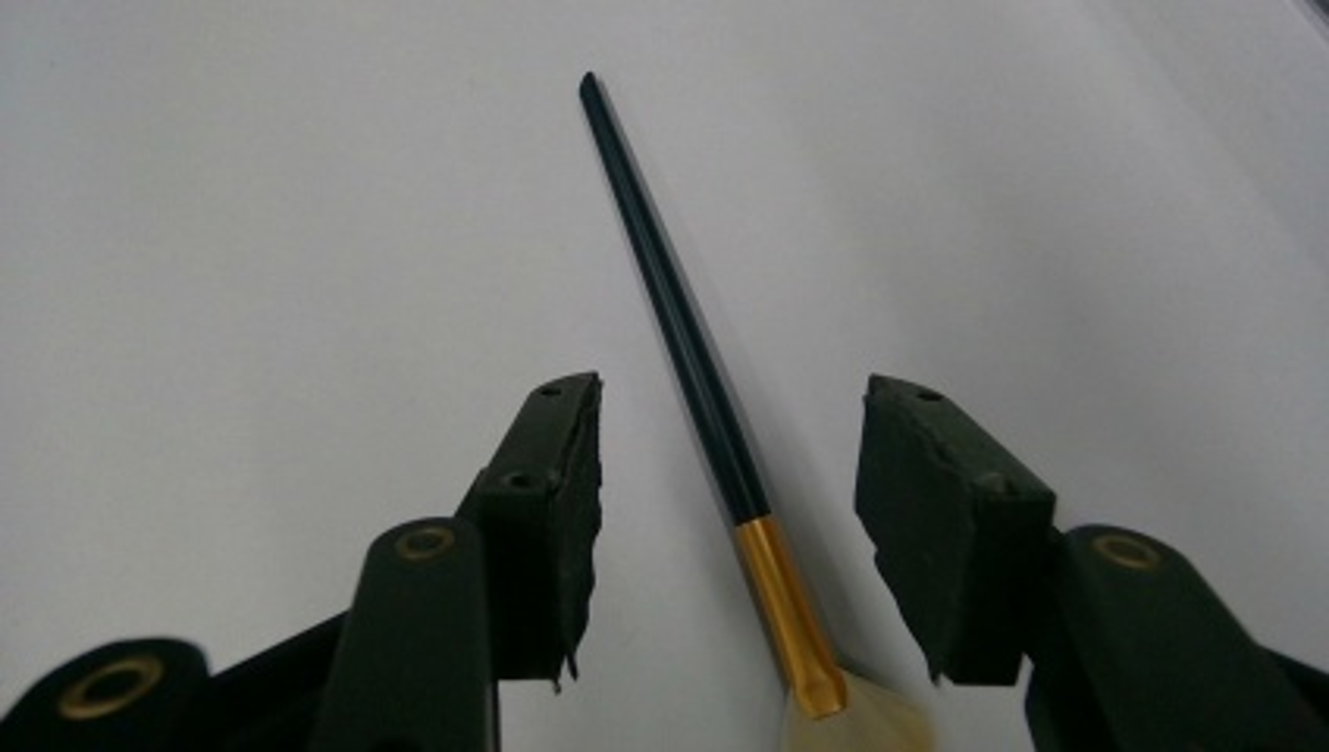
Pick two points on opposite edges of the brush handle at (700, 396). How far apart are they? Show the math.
Actual size ≈ 14.1 cm
Edges: (580, 96), (828, 713)
Apparent size = √((828 − 580)² + (713 − 96)²) = 665 px
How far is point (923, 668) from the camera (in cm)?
12.1
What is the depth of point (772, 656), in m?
0.13
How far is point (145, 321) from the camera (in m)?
0.17
